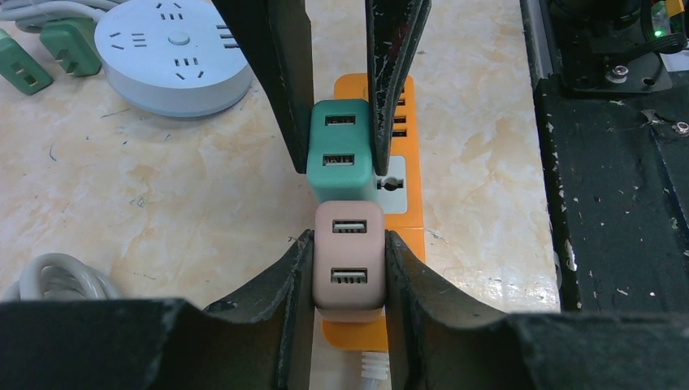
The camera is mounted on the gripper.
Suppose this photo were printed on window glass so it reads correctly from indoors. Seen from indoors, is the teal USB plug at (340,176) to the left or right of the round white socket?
Right
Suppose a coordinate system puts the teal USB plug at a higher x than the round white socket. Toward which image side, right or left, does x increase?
Right
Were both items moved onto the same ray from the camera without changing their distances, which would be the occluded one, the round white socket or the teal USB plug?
The round white socket
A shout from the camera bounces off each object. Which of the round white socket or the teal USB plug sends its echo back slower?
The round white socket
